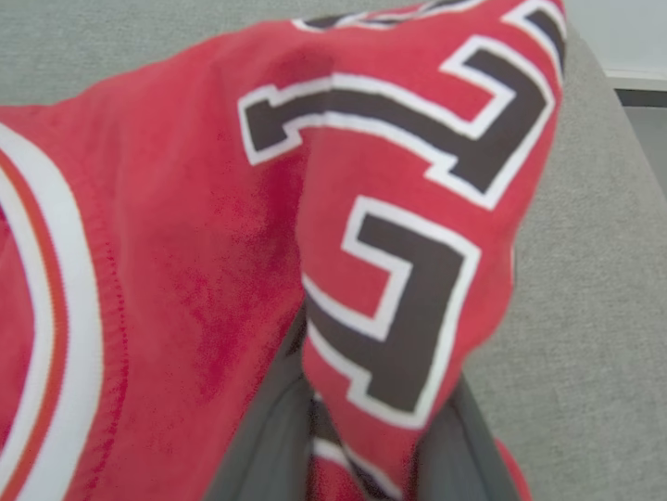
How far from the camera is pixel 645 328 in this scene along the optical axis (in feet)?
0.65

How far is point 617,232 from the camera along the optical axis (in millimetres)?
218

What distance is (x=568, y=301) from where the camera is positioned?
0.20 metres

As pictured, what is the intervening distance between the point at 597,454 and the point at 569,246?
3.55 inches

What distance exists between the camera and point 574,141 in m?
0.24

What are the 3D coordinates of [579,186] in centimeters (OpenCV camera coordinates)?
(12.9, -3.3, 22.8)

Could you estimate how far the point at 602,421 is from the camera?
0.18 m

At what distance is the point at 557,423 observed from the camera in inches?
7.00

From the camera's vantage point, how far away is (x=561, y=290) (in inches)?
7.93

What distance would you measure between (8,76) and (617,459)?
1.054ft

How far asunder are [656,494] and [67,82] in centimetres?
31.4

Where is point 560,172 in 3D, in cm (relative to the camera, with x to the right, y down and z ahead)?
(12.0, -4.1, 23.1)

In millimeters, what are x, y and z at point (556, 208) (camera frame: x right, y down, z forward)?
(112, -21, 220)

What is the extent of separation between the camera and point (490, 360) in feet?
0.61

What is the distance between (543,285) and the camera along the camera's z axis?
0.20m
